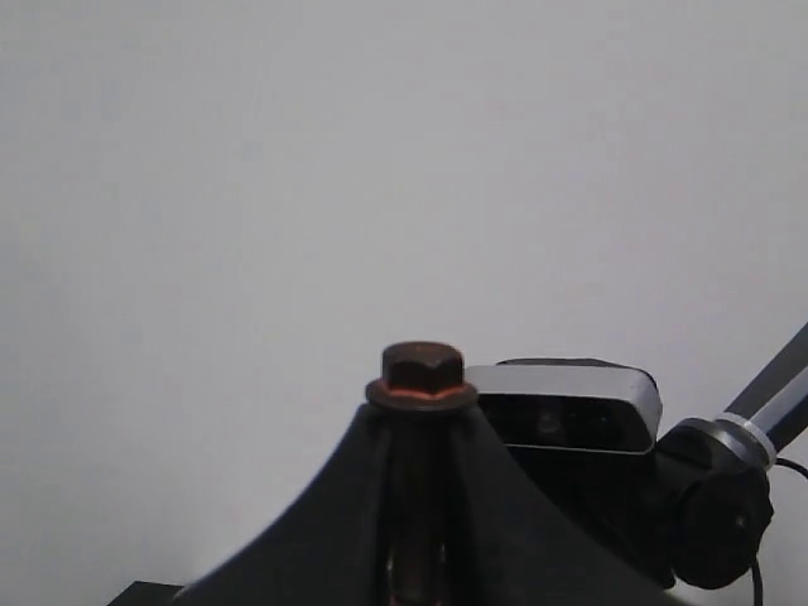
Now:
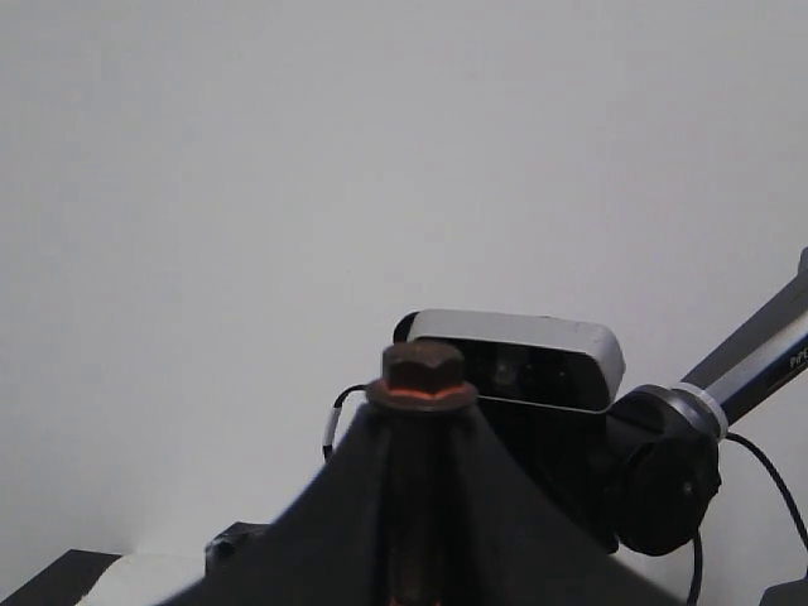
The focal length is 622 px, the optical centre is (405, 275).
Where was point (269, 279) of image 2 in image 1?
[317, 314]
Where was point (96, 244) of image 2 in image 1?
[155, 285]
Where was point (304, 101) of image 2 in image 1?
[346, 143]
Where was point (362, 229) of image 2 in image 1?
[405, 262]
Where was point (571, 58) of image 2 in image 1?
[603, 90]
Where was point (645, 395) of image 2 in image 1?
[690, 429]
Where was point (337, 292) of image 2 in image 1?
[382, 324]
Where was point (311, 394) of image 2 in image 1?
hidden
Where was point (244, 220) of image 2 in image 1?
[292, 258]
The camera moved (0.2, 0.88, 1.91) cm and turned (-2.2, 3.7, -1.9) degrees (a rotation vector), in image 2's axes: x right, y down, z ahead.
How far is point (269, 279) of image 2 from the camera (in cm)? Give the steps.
Same point in image 1: (317, 314)
Lens distortion: small
Without the rotation = (317, 314) rotated by (2.2, -3.7, 1.9) degrees = (275, 287)
Shift in y = 287 - 279 = 8 px, too small to triangulate
Estimated depth ≈ 69.0 cm
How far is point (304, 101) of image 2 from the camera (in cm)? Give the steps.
Same point in image 1: (346, 143)
Lens distortion: small
Without the rotation = (346, 143) rotated by (2.2, -3.7, 1.9) degrees = (309, 114)
Shift in y = 114 - 101 = 13 px
Pixels from centre = 114 - 275 = -161 px
Depth = (focal length · move down - pixels from centre · move ahead) / shift = (622 · 0.88 - (-161) · 1.91) / 13 = (547.36 - (-307.51)) / 13 = 854.87 / 13 = 65.8 cm
